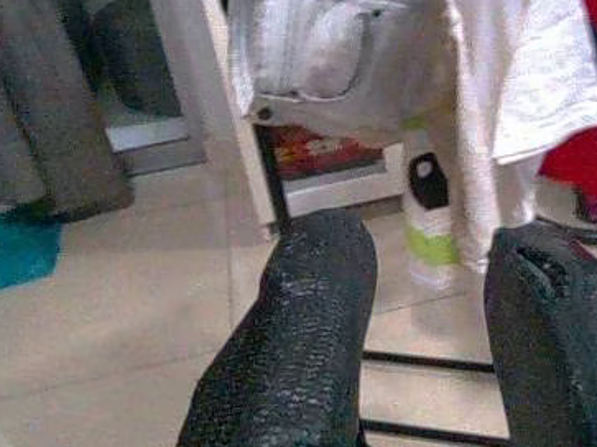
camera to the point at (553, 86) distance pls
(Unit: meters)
~0.573m
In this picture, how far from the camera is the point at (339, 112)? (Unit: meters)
~0.693m
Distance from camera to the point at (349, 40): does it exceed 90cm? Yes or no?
no
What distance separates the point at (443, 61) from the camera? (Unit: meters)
~0.633m
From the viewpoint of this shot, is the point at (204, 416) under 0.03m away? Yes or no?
no
